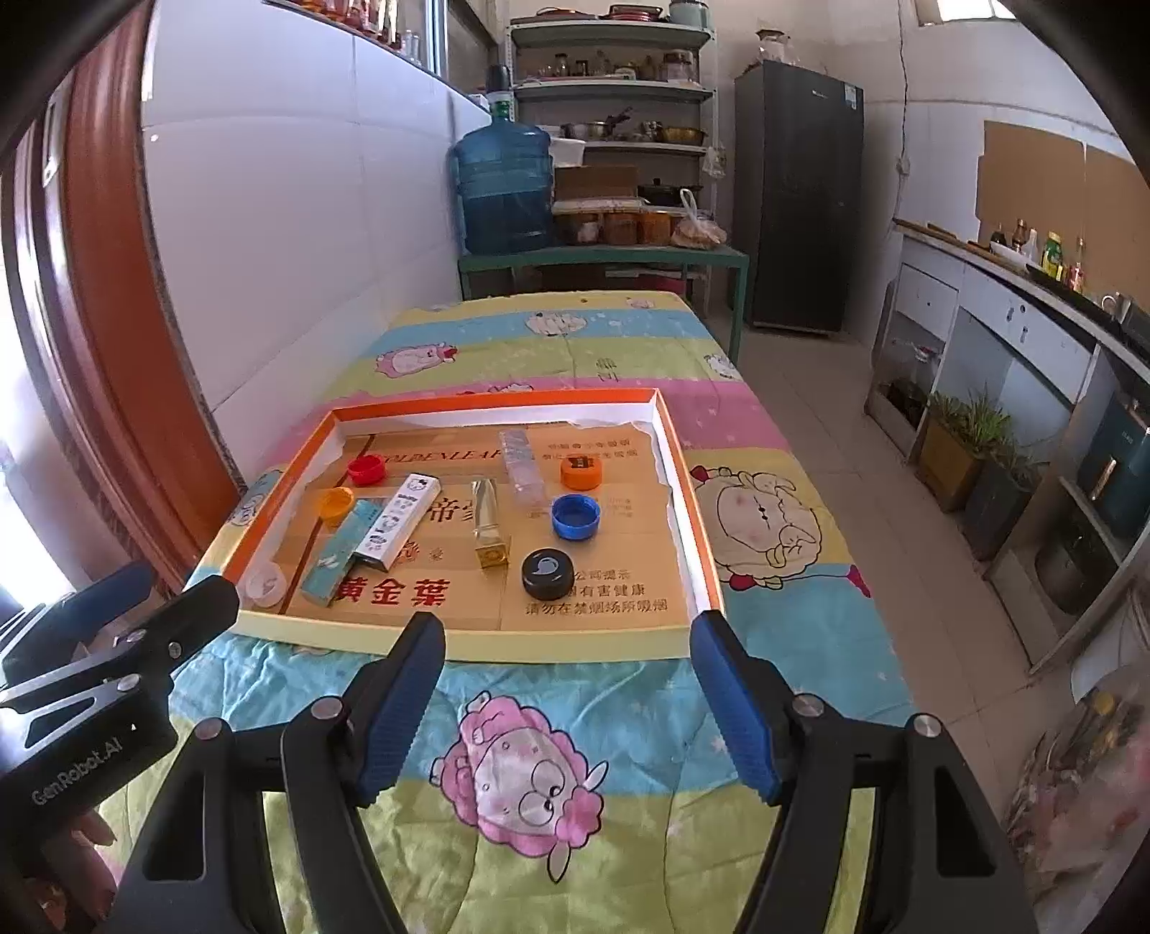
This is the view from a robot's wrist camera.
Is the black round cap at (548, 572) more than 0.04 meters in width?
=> No.
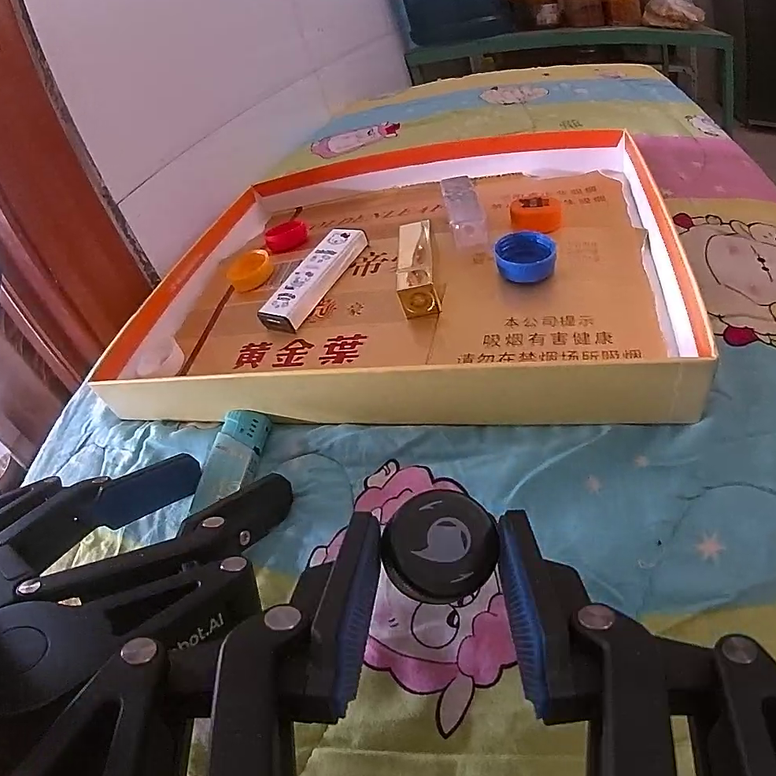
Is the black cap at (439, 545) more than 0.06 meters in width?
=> No.
